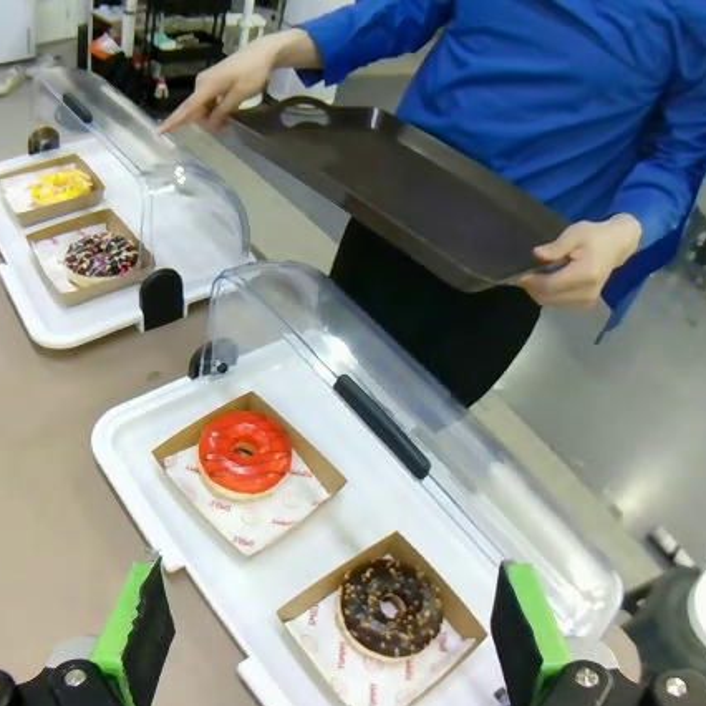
- Is it false or true that the dark chocolate donut at (382,587) lies on the side of the red donut at (246,451) opposite the right? Answer in JSON.
- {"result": "false"}
- If the dark chocolate donut at (382,587) were moved slightly leftward in the frame, would it get farther from the red donut at (246,451) in the image? Answer in JSON.
- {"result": "no"}
